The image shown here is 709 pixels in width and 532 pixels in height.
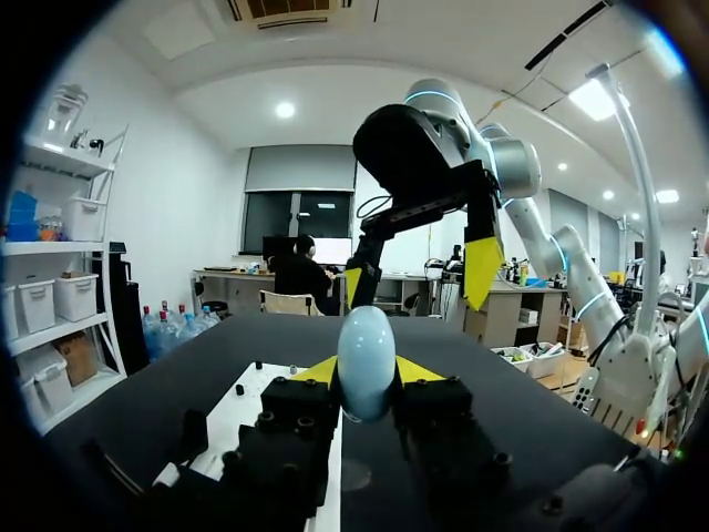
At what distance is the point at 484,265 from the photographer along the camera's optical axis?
0.116 m

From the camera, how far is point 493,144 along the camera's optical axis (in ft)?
0.858

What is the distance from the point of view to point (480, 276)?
116 millimetres

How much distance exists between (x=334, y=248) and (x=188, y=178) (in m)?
1.921

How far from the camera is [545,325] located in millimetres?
1621

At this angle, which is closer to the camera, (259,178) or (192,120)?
(192,120)

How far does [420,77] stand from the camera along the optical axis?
4.702 ft

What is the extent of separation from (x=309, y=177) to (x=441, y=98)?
2.898 m

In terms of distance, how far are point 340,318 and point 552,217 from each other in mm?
4027

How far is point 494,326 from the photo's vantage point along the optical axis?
1.596 meters

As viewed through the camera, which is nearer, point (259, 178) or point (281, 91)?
point (281, 91)

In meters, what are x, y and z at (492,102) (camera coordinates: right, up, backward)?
(1.186, 1.569, -1.511)

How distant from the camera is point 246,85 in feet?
4.813

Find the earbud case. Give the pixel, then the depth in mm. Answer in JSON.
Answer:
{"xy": [366, 359], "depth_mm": 90}

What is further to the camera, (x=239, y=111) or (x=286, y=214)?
(x=286, y=214)

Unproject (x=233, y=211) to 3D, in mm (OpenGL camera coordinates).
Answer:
(-1802, 811, -2747)

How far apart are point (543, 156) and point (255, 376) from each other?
3496 mm

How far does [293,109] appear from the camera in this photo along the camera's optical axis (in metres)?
1.966
